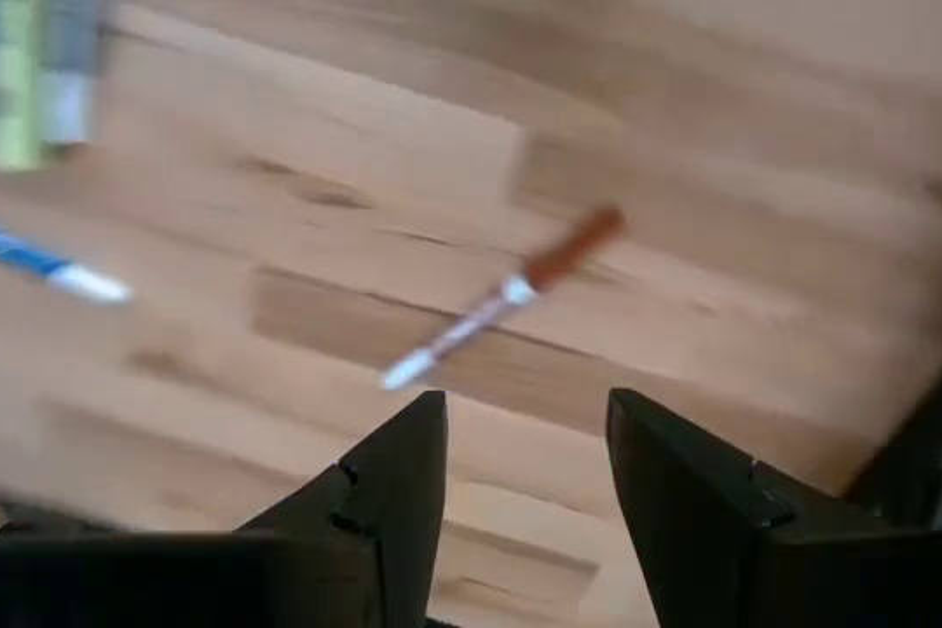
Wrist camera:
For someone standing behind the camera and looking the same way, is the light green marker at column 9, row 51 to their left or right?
left
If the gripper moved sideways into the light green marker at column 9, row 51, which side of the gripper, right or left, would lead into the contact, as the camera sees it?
left
